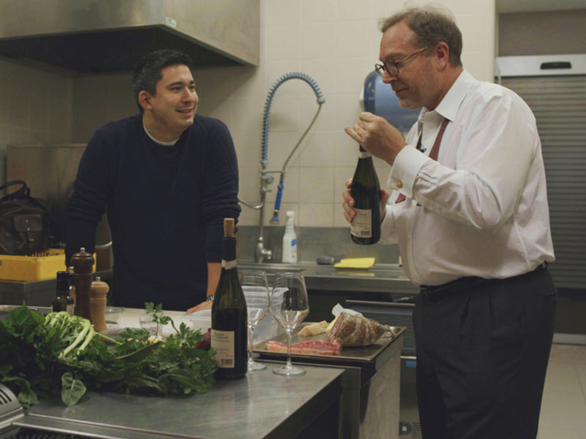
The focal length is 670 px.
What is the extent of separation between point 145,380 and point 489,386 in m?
0.89

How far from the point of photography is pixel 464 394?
65.2 inches

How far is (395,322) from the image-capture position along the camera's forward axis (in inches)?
116

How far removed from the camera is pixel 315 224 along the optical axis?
3785 millimetres

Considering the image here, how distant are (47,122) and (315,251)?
6.08ft

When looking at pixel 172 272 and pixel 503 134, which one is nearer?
pixel 503 134

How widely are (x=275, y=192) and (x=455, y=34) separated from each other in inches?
84.4

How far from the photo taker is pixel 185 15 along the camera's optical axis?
10.3ft

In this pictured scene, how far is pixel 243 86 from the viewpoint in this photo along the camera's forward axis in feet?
12.8

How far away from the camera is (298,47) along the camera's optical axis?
378cm

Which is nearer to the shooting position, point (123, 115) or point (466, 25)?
point (466, 25)

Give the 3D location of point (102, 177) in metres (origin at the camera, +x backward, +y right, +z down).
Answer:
(-2.47, -0.71, -0.15)

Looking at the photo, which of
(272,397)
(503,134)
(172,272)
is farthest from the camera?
(172,272)

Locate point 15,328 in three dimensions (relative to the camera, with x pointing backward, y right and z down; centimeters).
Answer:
(-116, -48, 19)

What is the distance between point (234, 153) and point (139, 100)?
1.36 ft

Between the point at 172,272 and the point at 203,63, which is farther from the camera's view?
the point at 203,63

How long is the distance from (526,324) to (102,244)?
250 centimetres

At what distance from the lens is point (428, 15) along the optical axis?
177 cm

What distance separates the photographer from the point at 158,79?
2529 mm

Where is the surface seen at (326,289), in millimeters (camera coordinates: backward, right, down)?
(-3121, 157, 329)

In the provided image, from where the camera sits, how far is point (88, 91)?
14.0 feet

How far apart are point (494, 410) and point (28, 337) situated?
1.09m

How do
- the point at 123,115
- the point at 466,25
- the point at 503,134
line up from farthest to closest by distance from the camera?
1. the point at 123,115
2. the point at 466,25
3. the point at 503,134
